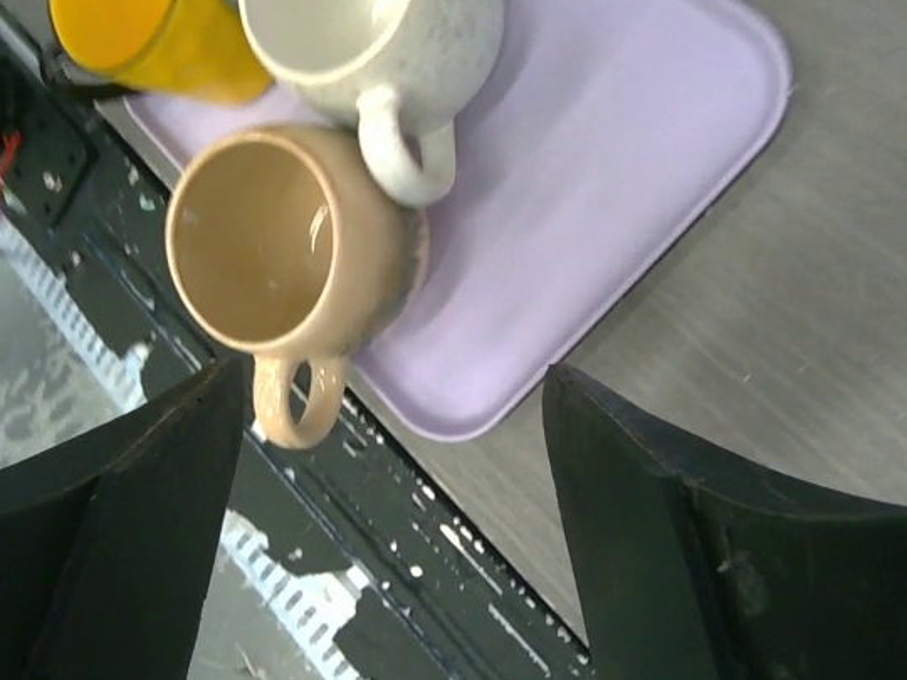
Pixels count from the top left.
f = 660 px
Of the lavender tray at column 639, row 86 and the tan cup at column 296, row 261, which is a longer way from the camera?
the tan cup

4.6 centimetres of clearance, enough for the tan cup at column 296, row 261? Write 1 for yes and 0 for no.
0

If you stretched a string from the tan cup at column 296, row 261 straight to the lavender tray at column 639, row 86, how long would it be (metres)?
~0.168 metres

